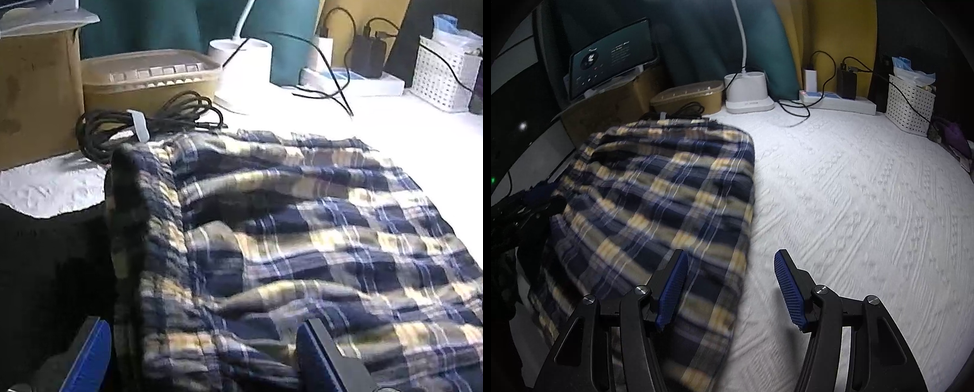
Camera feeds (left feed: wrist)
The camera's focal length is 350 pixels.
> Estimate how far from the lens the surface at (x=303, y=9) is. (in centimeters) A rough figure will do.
41 cm
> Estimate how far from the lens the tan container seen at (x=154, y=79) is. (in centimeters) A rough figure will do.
32 cm
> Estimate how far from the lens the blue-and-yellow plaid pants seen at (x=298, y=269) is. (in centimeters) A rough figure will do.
18 cm
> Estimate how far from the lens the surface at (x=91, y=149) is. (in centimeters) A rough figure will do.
28 cm
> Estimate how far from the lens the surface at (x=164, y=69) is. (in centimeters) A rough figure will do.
35 cm
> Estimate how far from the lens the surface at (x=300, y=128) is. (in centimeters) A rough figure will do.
40 cm
